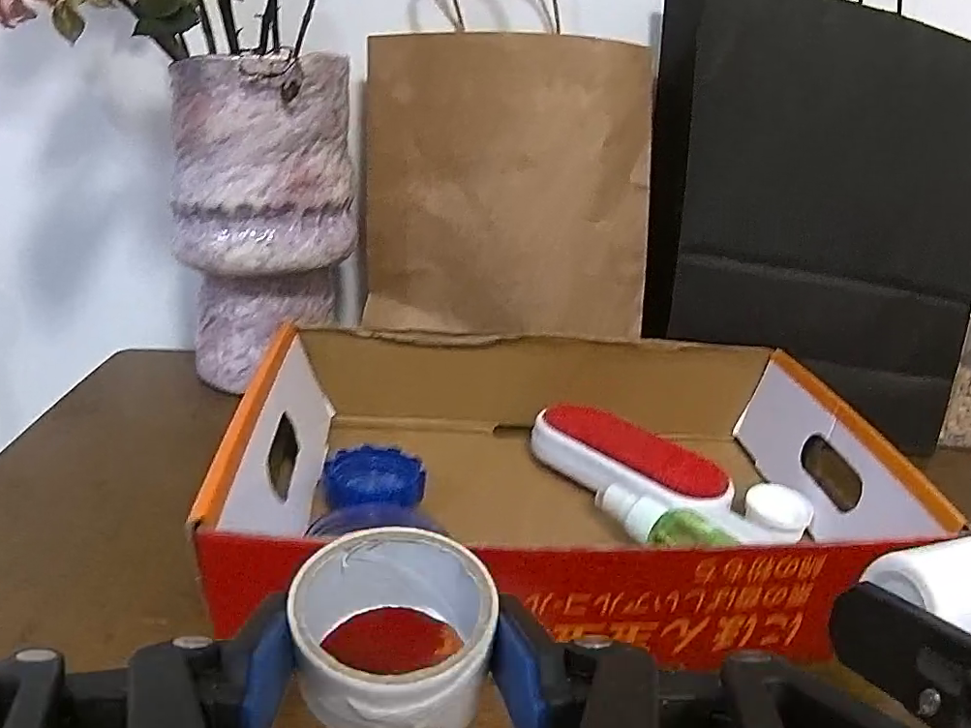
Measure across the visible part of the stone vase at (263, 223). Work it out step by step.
Physical size ≈ 12.6 cm
Edge pixels: (174, 225), (357, 221)
Size in pixels = sqrt((357 - 174)^2 + (225 - 221)^2) = 183 px
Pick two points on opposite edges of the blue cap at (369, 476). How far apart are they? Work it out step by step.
Physical size ≈ 5.3 cm
Edge pixels: (323, 477), (425, 476)
Size in pixels = sqrt((425 - 323)^2 + (477 - 476)^2) = 102 px
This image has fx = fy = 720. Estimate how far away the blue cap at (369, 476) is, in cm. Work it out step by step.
Distance from the camera = focal length * physical size / size in pixels = 720 * 5.3 / 102 = 37.4 cm
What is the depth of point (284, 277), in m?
0.479
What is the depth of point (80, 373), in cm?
65.2
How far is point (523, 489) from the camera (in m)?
0.407
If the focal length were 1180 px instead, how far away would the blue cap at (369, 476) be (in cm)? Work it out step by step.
Distance from the camera = focal length * physical size / size in pixels = 1180 * 5.3 / 102 = 61.3 cm
